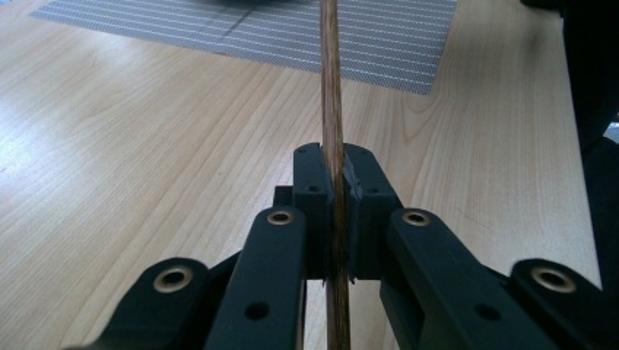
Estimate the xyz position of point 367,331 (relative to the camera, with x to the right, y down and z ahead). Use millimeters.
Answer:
(26, 71, 142)

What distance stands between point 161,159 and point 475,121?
21.2cm

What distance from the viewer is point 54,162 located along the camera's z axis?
8.55 inches

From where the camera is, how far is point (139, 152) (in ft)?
0.71

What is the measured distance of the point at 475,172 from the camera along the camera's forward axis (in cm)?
18.8

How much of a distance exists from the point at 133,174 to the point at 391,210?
18.4cm

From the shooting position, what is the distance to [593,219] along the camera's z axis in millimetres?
192

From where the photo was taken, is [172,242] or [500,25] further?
[500,25]

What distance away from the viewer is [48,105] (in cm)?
25.6

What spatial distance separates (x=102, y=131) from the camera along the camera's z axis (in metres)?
0.23

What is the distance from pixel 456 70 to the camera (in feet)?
0.80

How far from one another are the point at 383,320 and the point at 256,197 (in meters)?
0.10

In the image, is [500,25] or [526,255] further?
[500,25]

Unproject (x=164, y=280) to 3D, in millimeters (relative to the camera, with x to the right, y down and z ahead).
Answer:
(-28, 20, 61)

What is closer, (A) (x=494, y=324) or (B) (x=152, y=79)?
(A) (x=494, y=324)

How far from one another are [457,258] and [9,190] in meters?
0.27

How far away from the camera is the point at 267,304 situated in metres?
0.05
